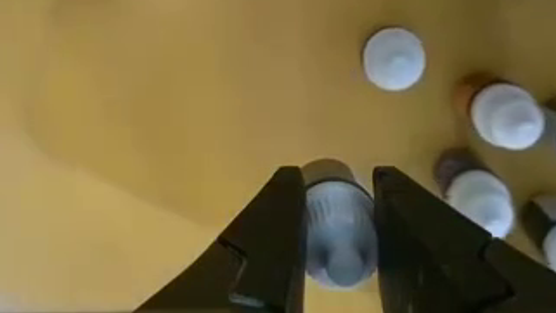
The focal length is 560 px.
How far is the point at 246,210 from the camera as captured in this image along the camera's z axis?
0.088m

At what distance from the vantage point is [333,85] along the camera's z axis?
196mm

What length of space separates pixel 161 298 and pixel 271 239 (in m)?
0.019

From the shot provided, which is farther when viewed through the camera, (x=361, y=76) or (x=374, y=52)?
(x=361, y=76)

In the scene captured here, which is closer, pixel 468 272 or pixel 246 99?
pixel 468 272

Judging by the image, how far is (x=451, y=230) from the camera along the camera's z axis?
80 millimetres

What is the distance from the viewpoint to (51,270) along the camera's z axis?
0.228 meters

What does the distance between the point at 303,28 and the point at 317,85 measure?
0.020 metres

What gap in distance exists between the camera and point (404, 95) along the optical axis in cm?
19.4

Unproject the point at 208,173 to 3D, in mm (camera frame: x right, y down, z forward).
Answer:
(-25, 6, 210)

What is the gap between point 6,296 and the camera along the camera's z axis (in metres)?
0.234

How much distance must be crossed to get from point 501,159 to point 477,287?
0.472ft

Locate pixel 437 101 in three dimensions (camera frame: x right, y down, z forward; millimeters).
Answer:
(55, -19, 193)

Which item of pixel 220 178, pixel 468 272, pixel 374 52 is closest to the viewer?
pixel 468 272

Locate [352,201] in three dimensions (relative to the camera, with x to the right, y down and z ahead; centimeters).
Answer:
(1.3, 0.8, 10.2)

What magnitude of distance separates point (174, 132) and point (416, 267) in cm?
14.0

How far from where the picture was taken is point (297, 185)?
0.321 ft

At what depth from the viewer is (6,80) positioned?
0.208 meters

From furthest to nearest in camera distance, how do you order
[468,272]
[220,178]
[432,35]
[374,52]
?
[220,178] → [432,35] → [374,52] → [468,272]

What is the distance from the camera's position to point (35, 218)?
223mm

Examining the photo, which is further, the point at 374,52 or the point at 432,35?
the point at 432,35

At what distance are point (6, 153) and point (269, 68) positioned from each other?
106mm
